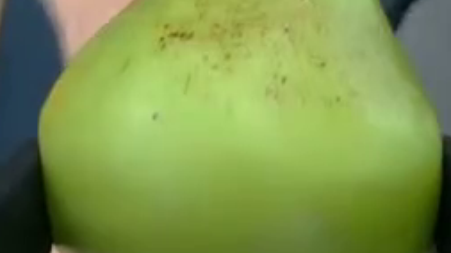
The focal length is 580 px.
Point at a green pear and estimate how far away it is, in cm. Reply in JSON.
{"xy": [241, 132], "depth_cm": 8.2}
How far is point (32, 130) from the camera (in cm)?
41.6
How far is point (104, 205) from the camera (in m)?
0.09
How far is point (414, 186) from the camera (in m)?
0.09
